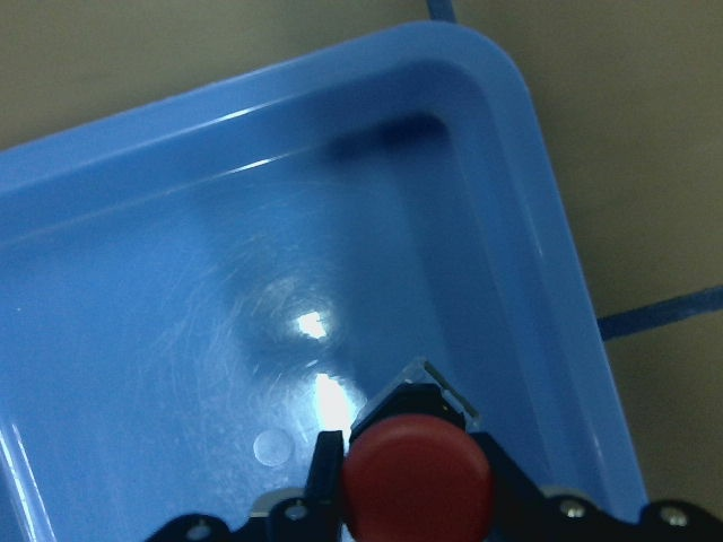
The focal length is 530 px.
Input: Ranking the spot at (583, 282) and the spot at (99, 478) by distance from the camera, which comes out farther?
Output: the spot at (99, 478)
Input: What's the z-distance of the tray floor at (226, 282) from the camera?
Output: 212 mm
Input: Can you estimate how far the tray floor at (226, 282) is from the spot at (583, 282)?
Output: 134 mm
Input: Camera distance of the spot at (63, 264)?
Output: 209 mm
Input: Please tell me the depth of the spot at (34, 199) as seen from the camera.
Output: 184 mm
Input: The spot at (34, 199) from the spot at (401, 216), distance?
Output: 132 mm
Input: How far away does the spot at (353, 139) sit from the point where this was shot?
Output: 206 mm
